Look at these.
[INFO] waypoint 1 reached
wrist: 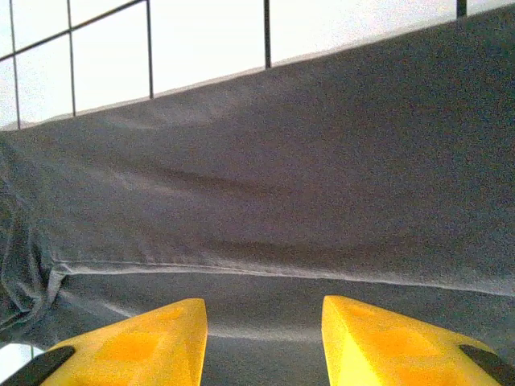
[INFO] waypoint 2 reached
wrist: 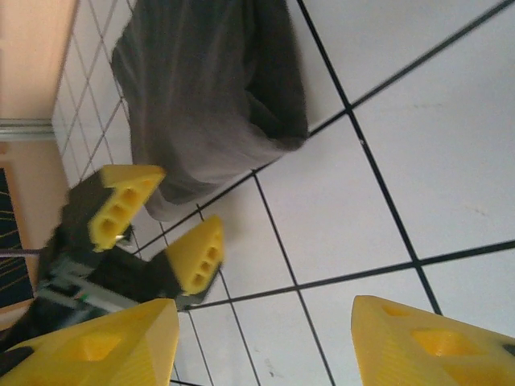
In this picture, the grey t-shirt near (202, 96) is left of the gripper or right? left
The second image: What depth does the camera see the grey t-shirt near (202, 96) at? 20 centimetres
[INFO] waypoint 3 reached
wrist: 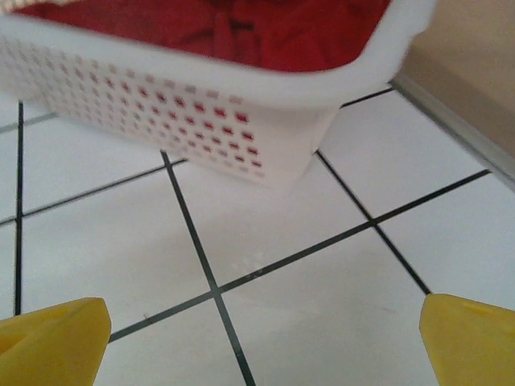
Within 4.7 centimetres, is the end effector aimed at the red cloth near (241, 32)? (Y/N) N
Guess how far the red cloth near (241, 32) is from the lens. 24 centimetres
